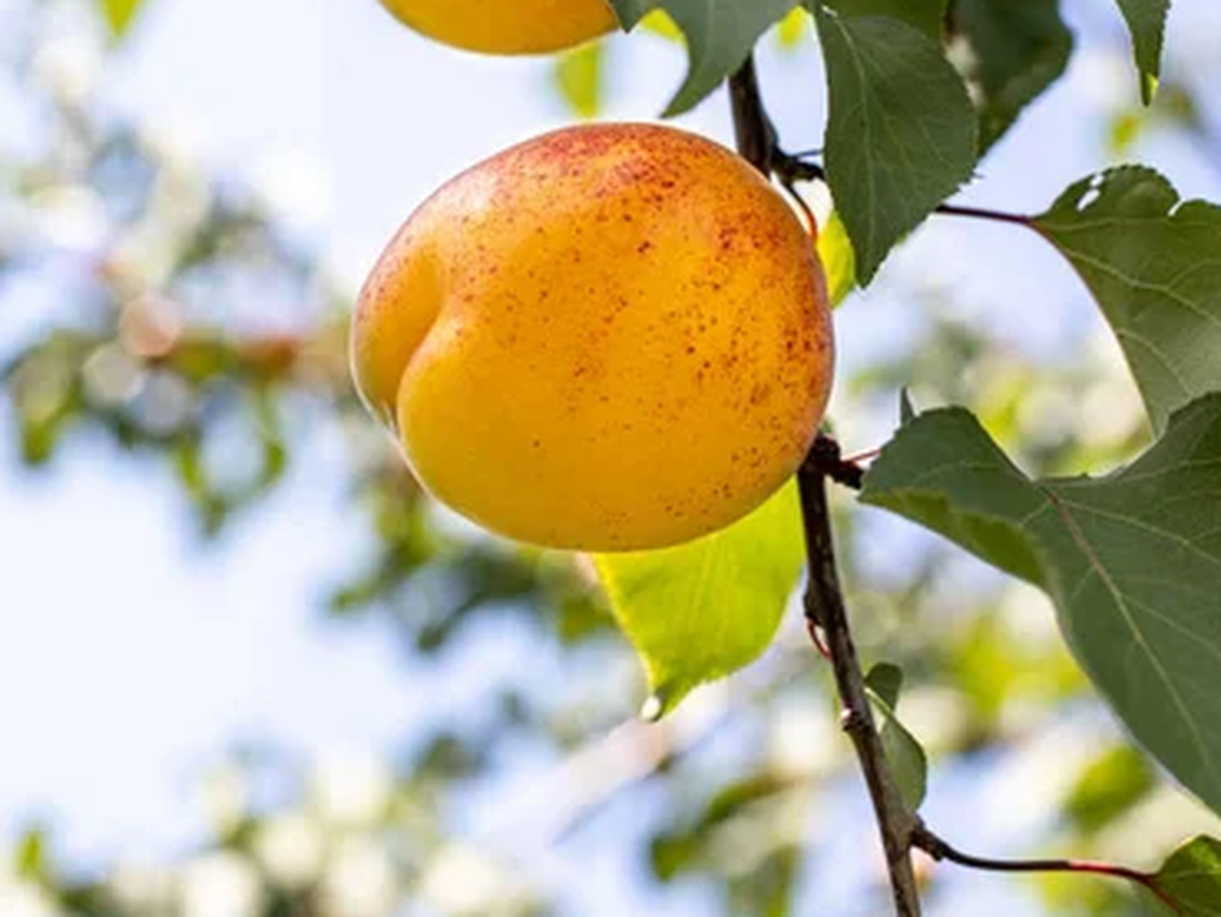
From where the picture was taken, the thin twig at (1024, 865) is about 13.3in away.
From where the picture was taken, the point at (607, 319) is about 13.1in away.
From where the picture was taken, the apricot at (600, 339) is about 13.0in away.
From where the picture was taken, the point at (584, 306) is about 13.1in away.
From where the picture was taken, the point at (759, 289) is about 13.3in away.
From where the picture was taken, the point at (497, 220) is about 13.4in away.
